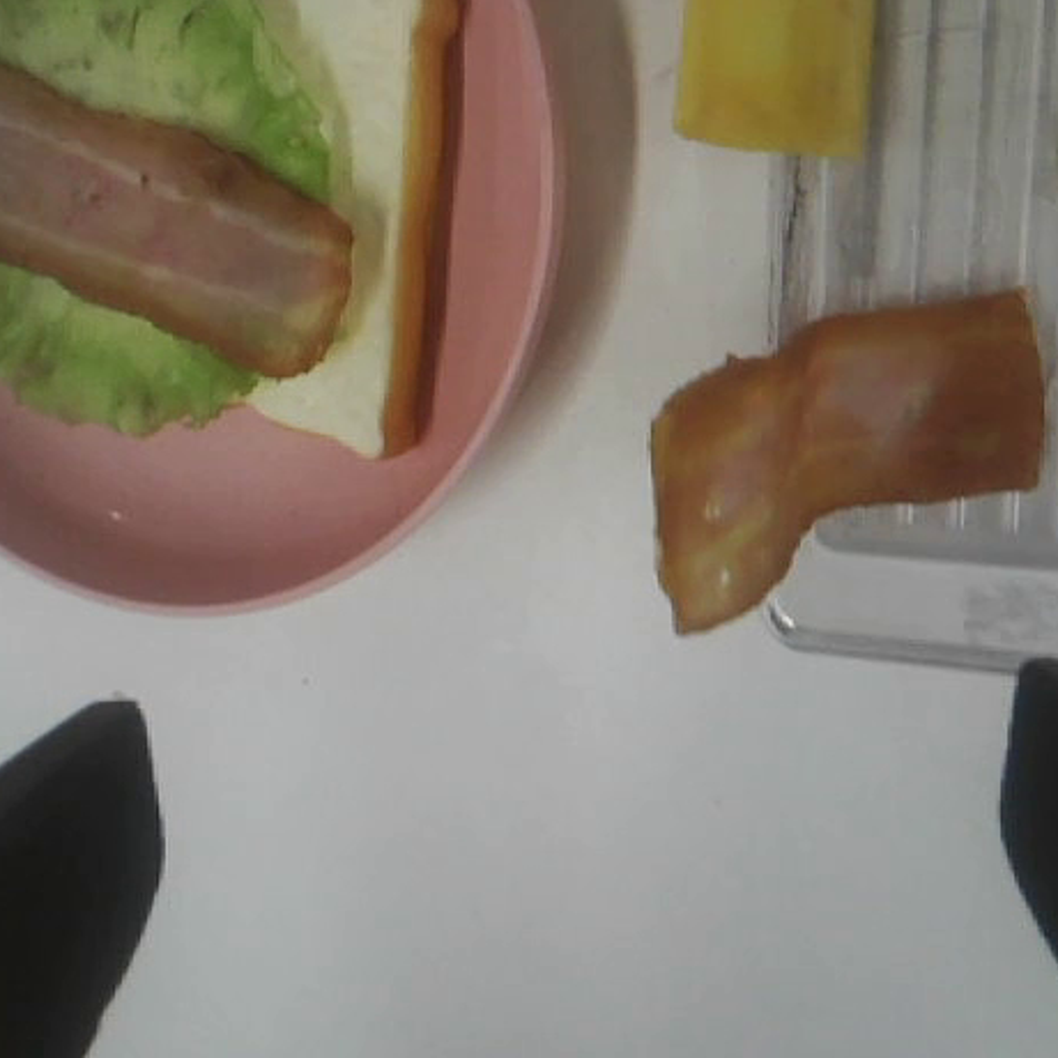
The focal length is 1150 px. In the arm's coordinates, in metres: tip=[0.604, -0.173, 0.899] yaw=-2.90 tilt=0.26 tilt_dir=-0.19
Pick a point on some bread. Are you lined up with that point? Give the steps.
Bread: at (366, 35)
Spot straight below the gripper: (656, 539)
Gap right in the picture ≈ -0.078 m
Gap up in the picture ≈ 0.087 m
Picture right, in the arm's axes = (cos(yaw), sin(yaw)) = (cos(-2.90), sin(-2.90)) = (-0.971, -0.239)
Picture up, in the arm's axes = (-sin(yaw), cos(yaw)) = (0.239, -0.971)
Move = gap right × picture right + gap up × picture up = -0.078 × (-0.971, -0.239) + 0.087 × (0.239, -0.971) = (0.097, -0.066) m
Goal = tip + move = (0.604, -0.173) + (0.097, -0.066) = (0.701, -0.239) m
Distance to move = √(0.097² + (-0.066)²) = 0.117 m
Lined up (within 0.02 m)? 0.117 ≥ 0.02, so no
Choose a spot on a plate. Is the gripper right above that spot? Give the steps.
Plate: at (240, 511)
Spot straight below the gripper: (656, 539)
Gap right in the picture ≈ -0.119 m
Gap up in the picture ≈ -0.028 m, after correcting for the viewing angle (in raw pixels, the point is above the landing spot)
Picture right, in the arm's axes = (cos(yaw), sin(yaw)) = (cos(-2.90), sin(-2.90)) = (-0.971, -0.239)
Picture up, in the arm's axes = (-sin(yaw), cos(yaw)) = (0.239, -0.971)
Move = gap right × picture right + gap up × picture up = -0.119 × (-0.971, -0.239) + (-0.028) × (0.239, -0.971) = (0.109, 0.056) m
Goal = tip + move = (0.604, -0.173) + (0.109, 0.056) = (0.713, -0.117) m
Distance to move = √(0.109² + 0.056²) = 0.123 m
Lined up (within 0.02 m)? 0.123 ≥ 0.02, so no
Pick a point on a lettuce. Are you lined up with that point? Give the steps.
Lettuce: at (152, 35)
Spot straight below the gripper: (656, 539)
Gap right in the picture ≈ -0.130 m
Gap up in the picture ≈ 0.088 m
Picture right, in the arm's axes = (cos(yaw), sin(yaw)) = (cos(-2.90), sin(-2.90)) = (-0.971, -0.239)
Picture up, in the arm's axes = (-sin(yaw), cos(yaw)) = (0.239, -0.971)
Move = gap right × picture right + gap up × picture up = -0.130 × (-0.971, -0.239) + 0.088 × (0.239, -0.971) = (0.147, -0.054) m
Goal = tip + move = (0.604, -0.173) + (0.147, -0.054) = (0.751, -0.227) m
Distance to move = √(0.147² + (-0.054)²) = 0.157 m
Lined up (within 0.02 m)? 0.157 ≥ 0.02, so no
